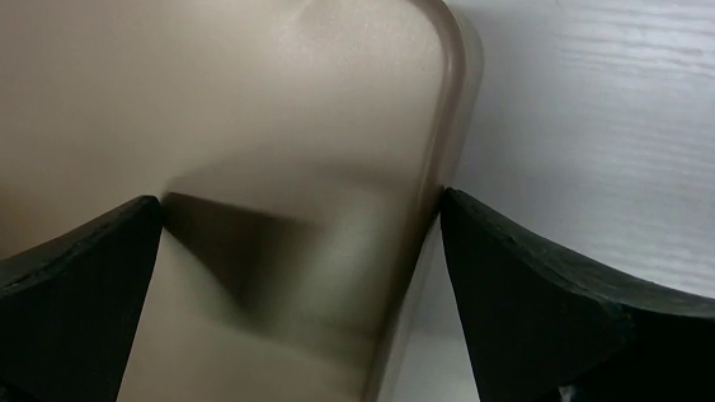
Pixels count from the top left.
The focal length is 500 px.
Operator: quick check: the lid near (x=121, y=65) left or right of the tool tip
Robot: My answer: left.
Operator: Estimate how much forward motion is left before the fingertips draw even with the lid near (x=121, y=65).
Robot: I'd say 32 mm.
